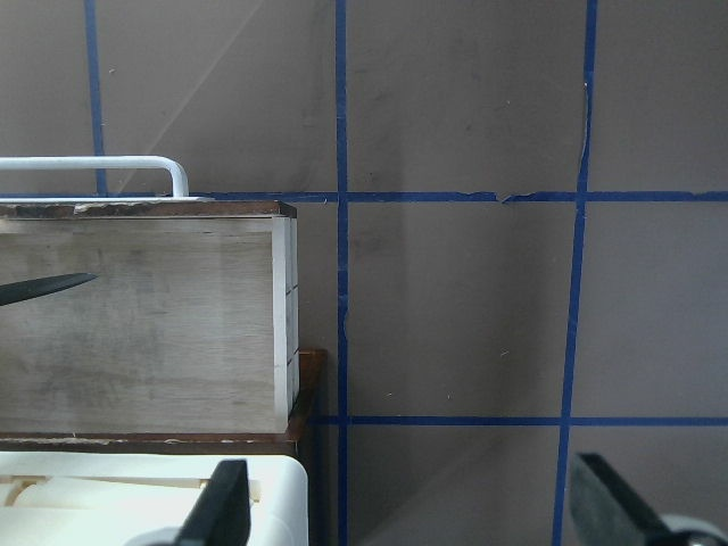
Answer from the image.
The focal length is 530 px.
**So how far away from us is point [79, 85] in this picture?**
About 51.4 centimetres.

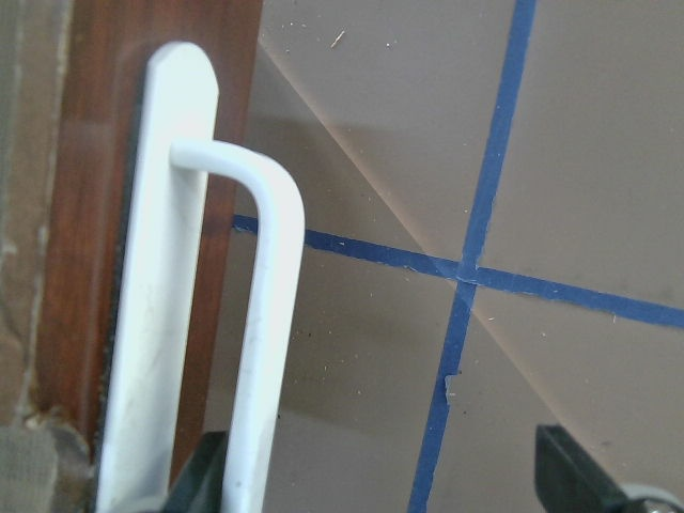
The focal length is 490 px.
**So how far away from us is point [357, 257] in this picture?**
About 26.8 centimetres.

